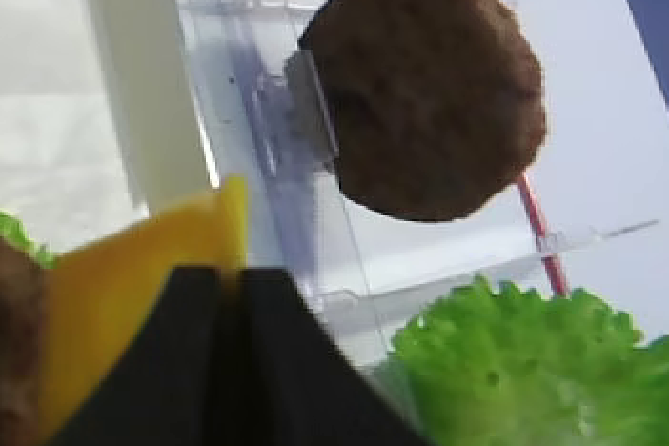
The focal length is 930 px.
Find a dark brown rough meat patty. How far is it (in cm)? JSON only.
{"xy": [431, 77], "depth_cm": 30.5}
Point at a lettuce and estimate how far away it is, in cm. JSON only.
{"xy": [595, 427], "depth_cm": 28.9}
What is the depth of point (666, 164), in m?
0.567
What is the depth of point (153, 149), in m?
0.292
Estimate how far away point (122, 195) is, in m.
0.283
